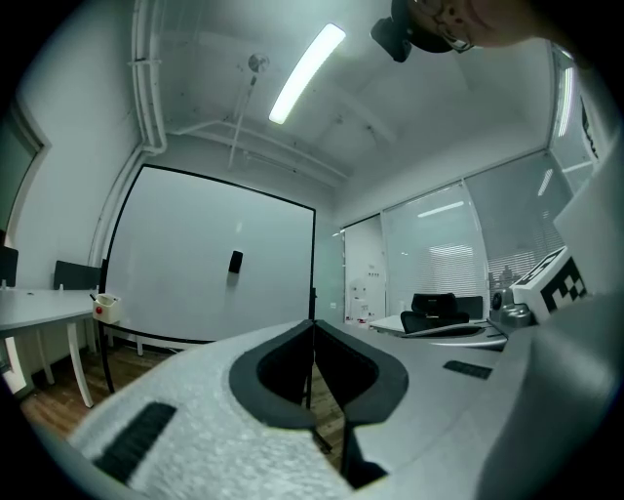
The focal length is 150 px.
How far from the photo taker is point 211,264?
2.118 ft

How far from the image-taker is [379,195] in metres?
2.353

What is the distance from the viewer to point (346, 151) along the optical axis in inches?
100.34

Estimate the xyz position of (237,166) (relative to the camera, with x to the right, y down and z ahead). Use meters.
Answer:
(-1.317, -1.457, 2.215)

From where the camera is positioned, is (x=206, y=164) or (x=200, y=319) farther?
(x=206, y=164)

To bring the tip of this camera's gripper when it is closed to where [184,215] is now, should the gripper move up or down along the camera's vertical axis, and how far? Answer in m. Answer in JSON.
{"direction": "up", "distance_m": 0.229}

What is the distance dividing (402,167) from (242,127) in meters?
2.698

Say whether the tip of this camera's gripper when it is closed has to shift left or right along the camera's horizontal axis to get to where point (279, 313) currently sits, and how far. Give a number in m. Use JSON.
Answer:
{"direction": "left", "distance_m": 0.197}

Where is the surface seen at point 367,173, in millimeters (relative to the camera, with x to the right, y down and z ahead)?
(1078, -1512, 2628)

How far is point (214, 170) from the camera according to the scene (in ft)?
6.528

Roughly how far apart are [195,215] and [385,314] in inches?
94.14

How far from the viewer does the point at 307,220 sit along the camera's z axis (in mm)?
1025

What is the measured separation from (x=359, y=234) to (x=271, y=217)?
215.7 cm

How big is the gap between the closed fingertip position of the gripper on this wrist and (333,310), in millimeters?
2803

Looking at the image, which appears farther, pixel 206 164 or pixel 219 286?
pixel 206 164

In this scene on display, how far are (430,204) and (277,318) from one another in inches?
86.82

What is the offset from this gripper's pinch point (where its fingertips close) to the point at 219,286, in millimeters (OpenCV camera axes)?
(-468, 131, 539)

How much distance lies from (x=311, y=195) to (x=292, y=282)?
2515mm

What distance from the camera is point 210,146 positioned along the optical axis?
77.48 inches

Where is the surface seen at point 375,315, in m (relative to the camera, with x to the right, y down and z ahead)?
(1.024, 1.076, 2.159)

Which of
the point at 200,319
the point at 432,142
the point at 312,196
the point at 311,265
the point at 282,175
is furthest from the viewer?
the point at 312,196

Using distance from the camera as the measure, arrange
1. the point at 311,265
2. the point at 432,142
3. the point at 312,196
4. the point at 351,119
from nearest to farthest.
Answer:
1. the point at 311,265
2. the point at 432,142
3. the point at 351,119
4. the point at 312,196

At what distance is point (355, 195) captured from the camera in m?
2.829

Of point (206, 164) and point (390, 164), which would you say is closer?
point (206, 164)

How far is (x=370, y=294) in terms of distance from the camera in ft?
7.652

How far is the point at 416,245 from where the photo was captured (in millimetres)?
1735

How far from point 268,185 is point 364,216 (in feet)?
6.027
